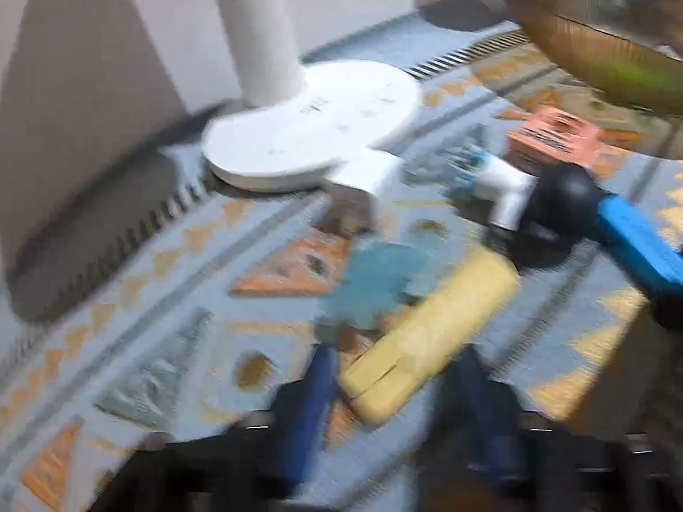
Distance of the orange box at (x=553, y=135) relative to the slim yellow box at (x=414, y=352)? 14.3 cm
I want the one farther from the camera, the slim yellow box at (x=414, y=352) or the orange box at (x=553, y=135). the orange box
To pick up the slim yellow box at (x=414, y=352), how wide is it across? 2.0 cm
